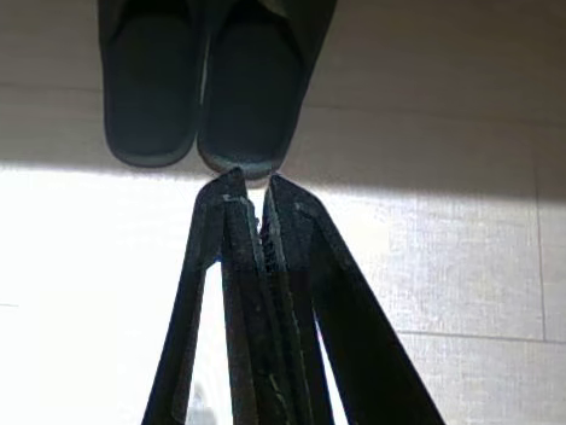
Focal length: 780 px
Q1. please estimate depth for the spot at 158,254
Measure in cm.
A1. 65.0 centimeters

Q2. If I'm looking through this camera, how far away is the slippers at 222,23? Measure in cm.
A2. 67.9 centimeters

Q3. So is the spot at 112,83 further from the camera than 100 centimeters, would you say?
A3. no

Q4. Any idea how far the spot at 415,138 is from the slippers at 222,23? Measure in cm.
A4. 19.8 centimeters

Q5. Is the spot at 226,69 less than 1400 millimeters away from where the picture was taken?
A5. yes

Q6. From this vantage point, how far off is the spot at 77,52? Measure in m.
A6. 0.690 meters

